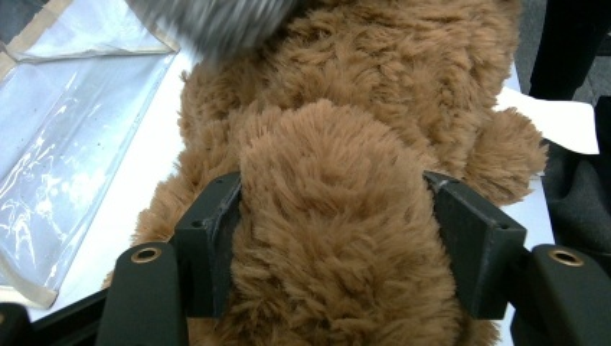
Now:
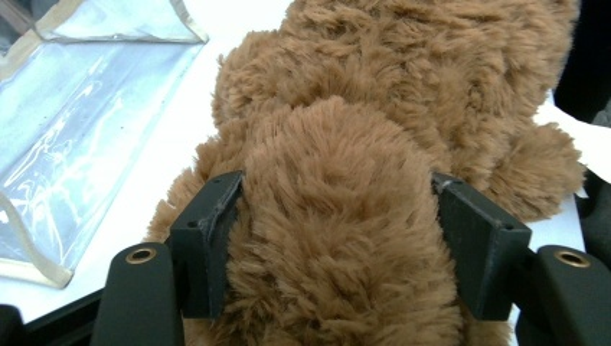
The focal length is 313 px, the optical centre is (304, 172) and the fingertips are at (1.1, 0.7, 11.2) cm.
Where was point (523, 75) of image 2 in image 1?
[486, 70]
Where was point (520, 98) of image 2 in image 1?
[485, 92]
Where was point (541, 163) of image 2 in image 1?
[500, 145]
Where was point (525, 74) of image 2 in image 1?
[487, 68]
